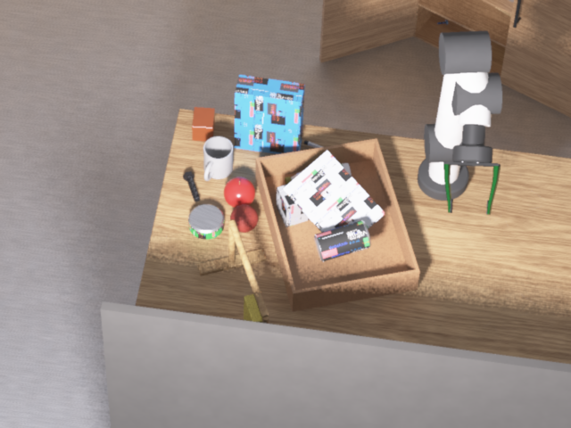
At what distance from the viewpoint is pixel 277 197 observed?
4.744 m

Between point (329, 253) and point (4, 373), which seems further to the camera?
point (4, 373)

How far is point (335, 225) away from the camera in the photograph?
15.293ft

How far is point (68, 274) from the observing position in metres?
5.675

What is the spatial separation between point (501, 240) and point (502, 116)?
54.10 inches

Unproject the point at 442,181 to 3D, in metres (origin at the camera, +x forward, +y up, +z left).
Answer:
(4.786, 0.078, -0.378)

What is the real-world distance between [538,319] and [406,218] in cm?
41.2

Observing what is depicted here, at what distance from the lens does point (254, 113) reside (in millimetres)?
4767

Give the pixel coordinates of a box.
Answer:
(268,115)

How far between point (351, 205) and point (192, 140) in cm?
47.4

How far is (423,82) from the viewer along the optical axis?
20.122ft

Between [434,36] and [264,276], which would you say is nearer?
[264,276]

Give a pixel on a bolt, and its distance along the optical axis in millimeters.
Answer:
(192, 185), 4792 millimeters

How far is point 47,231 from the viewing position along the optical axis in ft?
18.905

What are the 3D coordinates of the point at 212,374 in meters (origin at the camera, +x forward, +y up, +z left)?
(4.290, -0.345, 0.157)

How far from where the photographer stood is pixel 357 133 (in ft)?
16.158

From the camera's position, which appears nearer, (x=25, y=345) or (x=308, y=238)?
(x=308, y=238)

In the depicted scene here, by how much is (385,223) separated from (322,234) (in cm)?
22.3

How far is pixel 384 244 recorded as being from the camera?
4.723m
